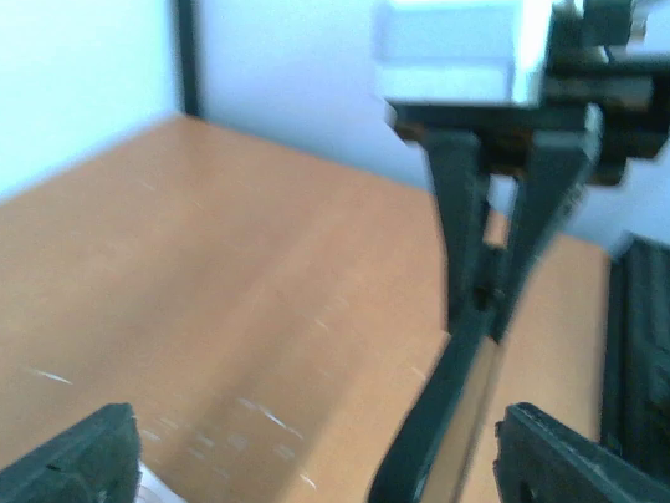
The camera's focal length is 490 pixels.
Operator: How far away from the viewer does point x=392, y=269 sit, in centimetres?
Robot: 54.3
Operator: Say the depth of point x=210, y=151. I need it in centimetres.
Robot: 70.5
Operator: Is it point x=301, y=334 or point x=399, y=112 that's closer to the camera?
Robot: point x=399, y=112
Operator: Work out how far point x=233, y=206 is from the camera's viewpoint. I need it in centimetres.
Robot: 60.3
